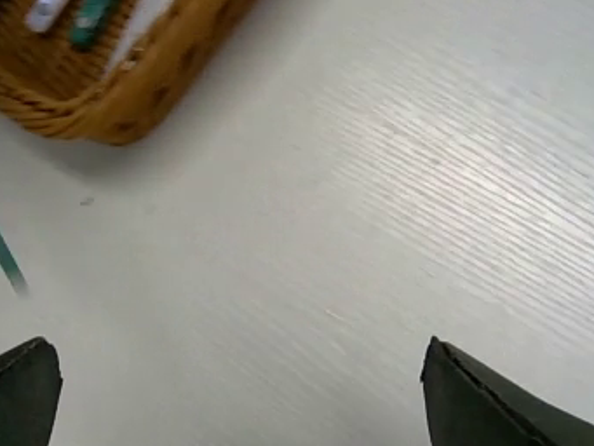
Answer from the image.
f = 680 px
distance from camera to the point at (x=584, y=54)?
About 30.6 cm.
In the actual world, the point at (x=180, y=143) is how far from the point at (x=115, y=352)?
I'd say 10.9 cm.
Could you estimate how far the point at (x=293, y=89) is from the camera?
Roughly 33.2 cm from the viewpoint.
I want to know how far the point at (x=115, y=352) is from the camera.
I'd estimate 33.3 cm.
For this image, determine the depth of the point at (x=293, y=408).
I'd estimate 31.1 cm.
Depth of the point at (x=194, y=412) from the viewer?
The depth is 32.1 cm.
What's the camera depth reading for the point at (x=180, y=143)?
It's about 34.1 cm away.
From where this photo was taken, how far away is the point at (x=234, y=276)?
Maybe 32.6 cm.
